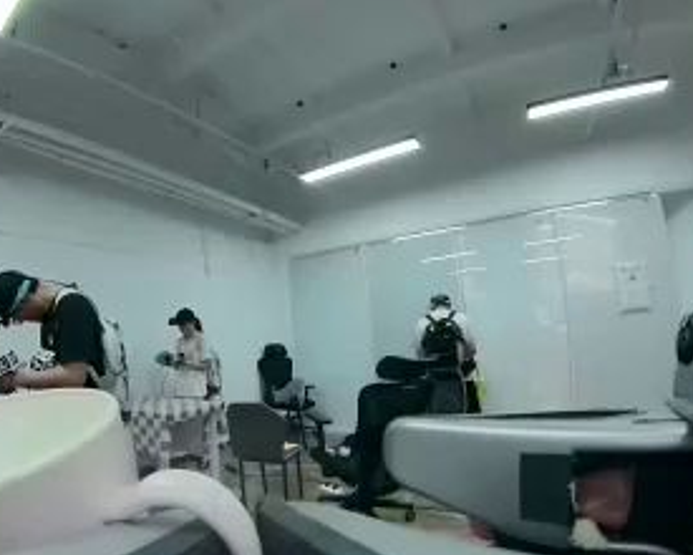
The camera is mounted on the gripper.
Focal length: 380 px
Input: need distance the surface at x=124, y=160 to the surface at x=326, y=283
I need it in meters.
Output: Approx. 2.875 meters
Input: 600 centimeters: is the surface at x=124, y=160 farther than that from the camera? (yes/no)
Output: No
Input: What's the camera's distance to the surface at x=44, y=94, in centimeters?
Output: Approx. 215.2 centimeters
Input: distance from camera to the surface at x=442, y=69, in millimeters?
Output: Approx. 3375 millimeters
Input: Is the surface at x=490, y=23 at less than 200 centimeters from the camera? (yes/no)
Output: No
